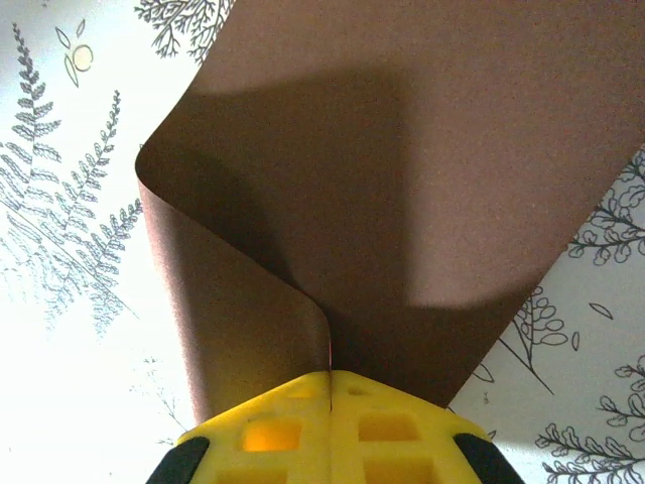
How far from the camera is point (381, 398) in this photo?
0.075 m

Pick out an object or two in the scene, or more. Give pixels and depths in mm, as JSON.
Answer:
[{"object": "sheet", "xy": [402, 151], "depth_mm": 88}]

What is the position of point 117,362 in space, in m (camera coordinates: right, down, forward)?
(-0.059, 0.034, 0.111)

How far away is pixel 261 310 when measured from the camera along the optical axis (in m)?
0.097

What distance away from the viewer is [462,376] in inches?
3.36

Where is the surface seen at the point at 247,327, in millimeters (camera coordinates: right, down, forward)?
(-19, 21, 97)

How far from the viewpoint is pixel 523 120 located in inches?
3.19

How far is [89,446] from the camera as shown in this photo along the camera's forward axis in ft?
0.375

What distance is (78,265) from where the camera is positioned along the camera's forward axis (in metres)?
0.114

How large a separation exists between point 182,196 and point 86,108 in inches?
1.64

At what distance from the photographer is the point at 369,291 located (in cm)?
9.0

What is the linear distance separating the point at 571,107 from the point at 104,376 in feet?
0.445

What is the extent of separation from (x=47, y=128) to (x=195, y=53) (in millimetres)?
52

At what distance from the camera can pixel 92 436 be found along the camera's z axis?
0.114 metres

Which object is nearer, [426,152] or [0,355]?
[426,152]

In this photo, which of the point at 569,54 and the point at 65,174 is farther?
the point at 65,174
